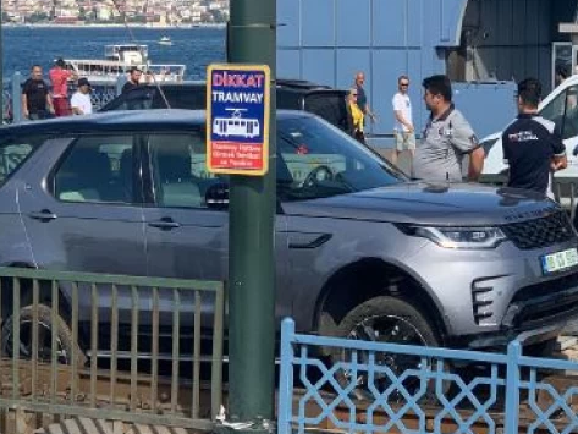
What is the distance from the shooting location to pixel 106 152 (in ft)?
35.5

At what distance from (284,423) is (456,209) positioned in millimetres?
1947

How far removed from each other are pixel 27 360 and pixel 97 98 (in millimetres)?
22420

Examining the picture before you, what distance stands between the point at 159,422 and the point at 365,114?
21606mm

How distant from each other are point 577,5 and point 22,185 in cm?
2530

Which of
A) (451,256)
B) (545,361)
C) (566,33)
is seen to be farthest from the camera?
(566,33)

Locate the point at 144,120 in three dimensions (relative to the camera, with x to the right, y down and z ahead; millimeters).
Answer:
(-952, -638, 10847)

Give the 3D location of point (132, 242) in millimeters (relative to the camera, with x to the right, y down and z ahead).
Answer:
(-992, 163, 10407)

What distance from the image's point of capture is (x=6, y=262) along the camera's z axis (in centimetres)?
1066

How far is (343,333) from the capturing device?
9.63 meters

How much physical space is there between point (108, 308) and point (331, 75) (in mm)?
22537

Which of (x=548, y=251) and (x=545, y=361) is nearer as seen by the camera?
(x=545, y=361)

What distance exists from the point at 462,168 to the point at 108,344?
3697 millimetres

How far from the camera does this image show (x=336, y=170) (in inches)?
415

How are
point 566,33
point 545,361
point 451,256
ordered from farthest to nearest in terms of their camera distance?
point 566,33 → point 451,256 → point 545,361

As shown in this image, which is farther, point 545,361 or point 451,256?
point 451,256

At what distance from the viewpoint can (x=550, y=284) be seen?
32.3 ft

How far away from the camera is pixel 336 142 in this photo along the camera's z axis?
10888 millimetres

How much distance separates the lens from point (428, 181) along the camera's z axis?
11.0 m

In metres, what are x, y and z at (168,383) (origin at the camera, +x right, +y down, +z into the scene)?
(-0.68, 0.94, 9.27)

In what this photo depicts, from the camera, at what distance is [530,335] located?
9.62 meters

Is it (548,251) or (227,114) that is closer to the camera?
(227,114)

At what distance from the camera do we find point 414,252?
942 centimetres
